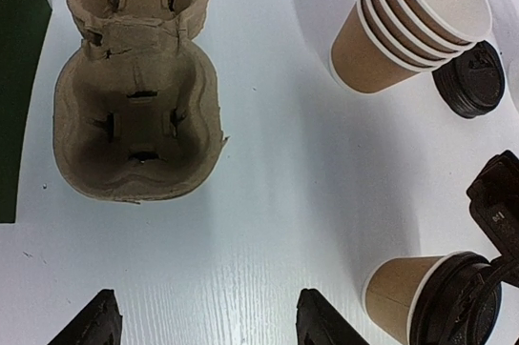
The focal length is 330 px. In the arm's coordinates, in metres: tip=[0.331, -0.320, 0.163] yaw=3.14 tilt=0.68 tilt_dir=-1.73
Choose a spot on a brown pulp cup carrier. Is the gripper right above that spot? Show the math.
Brown pulp cup carrier: pixel (138, 133)
Spot straight below the gripper: (186, 252)
Gap right in the picture ≈ -0.037 m
Gap up in the picture ≈ 0.087 m
Picture right, in the arm's axes = (cos(yaw), sin(yaw)) = (cos(3.14), sin(3.14)) = (-1.000, 0.002)
Picture up, in the arm's axes = (-sin(yaw), cos(yaw)) = (-0.002, -1.000)
Move = gap right * picture right + gap up * picture up = -0.037 * (-1.000, 0.002) + 0.087 * (-0.002, -1.000) = (0.037, -0.087) m
New position = tip + move = (0.331, -0.320) + (0.037, -0.087) = (0.368, -0.407) m
Distance to move = sqrt(0.037^2 + (-0.087)^2) = 0.095 m
Lined up (within 0.02 m)? 0.095 >= 0.02, so no
